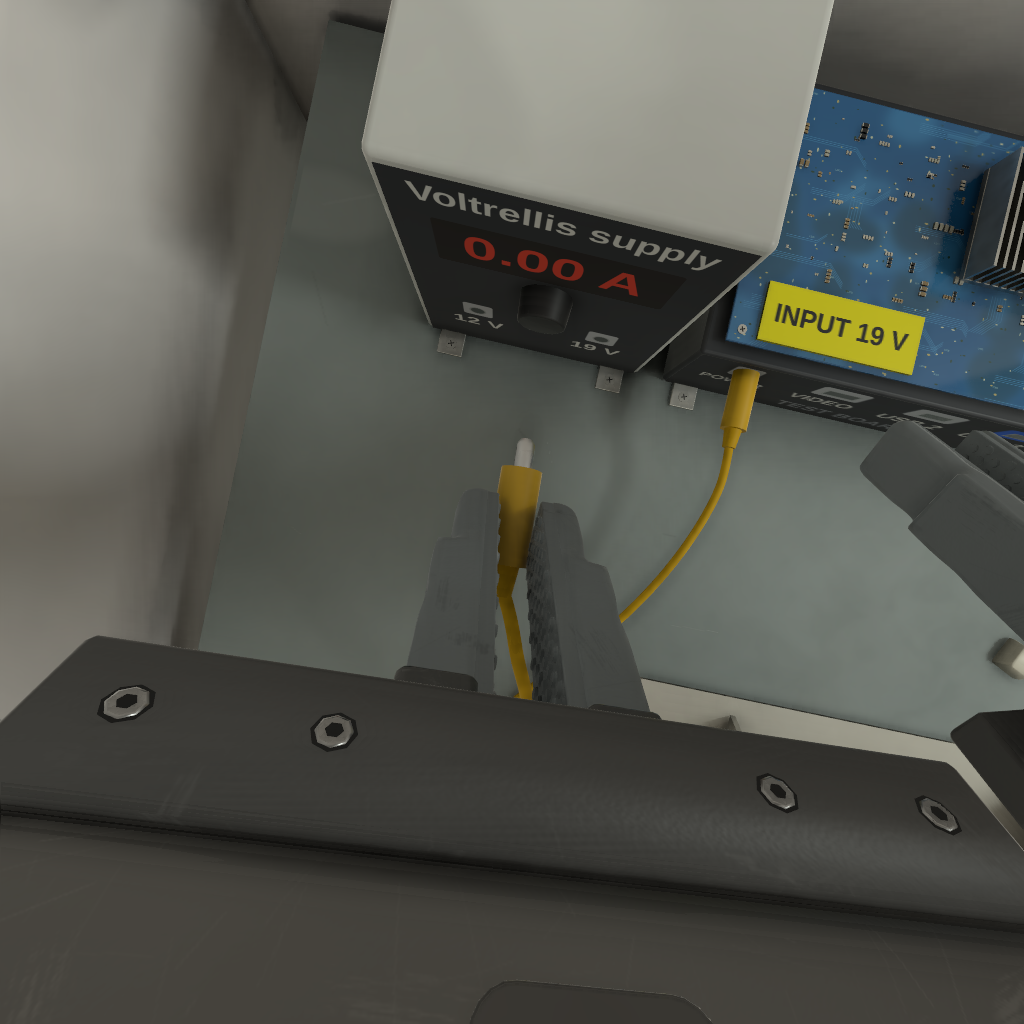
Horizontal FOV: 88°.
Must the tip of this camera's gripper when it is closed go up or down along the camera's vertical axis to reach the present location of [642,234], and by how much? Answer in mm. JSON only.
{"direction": "up", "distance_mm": 85}

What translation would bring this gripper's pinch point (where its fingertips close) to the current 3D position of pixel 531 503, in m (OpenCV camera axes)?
(0.005, -0.007, -0.003)

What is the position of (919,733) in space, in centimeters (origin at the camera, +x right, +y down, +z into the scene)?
(23.8, 12.9, 30.9)

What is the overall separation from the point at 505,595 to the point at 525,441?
1.75 inches

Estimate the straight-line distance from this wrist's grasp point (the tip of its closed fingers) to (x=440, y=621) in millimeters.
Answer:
62

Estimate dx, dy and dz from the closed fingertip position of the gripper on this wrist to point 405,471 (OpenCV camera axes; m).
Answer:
(-0.060, -0.027, 0.143)

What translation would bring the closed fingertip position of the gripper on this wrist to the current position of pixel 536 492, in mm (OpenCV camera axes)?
(7, -10, -1)

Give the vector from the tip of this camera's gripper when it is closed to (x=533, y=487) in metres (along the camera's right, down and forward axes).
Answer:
(0.006, -0.011, -0.003)

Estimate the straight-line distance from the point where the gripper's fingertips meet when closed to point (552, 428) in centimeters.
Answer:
15.5

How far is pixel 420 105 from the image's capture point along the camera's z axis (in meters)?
0.14

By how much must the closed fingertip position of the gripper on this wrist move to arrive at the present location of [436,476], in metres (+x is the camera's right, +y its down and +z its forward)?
(-0.043, -0.024, 0.144)

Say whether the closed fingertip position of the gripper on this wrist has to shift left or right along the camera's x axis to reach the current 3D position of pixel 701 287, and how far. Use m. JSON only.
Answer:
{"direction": "right", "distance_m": 0.064}

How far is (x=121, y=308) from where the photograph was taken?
240 mm

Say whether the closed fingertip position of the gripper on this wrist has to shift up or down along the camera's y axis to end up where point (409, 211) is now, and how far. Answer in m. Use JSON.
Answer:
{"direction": "up", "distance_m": 0.101}

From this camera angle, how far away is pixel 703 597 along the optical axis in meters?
0.30

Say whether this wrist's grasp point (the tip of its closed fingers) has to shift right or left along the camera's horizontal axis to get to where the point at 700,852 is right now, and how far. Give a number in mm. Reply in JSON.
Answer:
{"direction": "right", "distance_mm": 18}

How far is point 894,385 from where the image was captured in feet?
0.80

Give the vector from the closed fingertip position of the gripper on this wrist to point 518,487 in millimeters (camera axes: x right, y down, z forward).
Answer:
(2, -11, -4)
